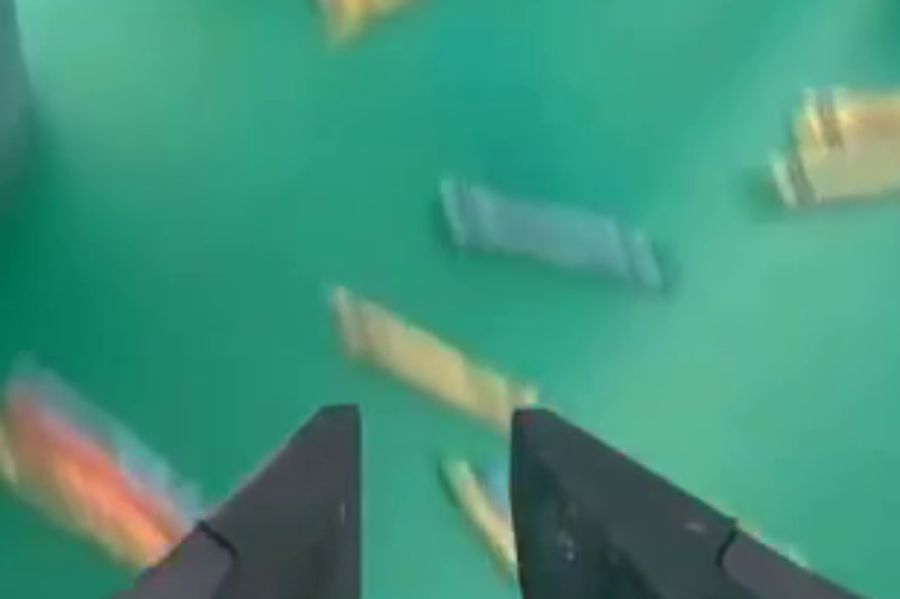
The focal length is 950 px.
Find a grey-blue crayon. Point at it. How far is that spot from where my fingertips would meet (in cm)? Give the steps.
Where the fingertips would meet: at (441, 448), depth ≈ 11.0 cm
Grey-blue crayon: at (562, 235), depth ≈ 35.4 cm
Forward = object depth − fingertip depth = 35.4 − 11.0 = 24.4 cm
Right of the fingertips ≈ 6.8 cm
Down from the fingertips ≈ -3.7 cm
Straight-line distance = √(forward² + right² + down²) = √(24.4² + 6.8² + (-3.7)²) = 25.6 cm
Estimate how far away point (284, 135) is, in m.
0.367
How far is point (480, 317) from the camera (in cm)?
33.9
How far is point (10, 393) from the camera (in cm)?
32.0
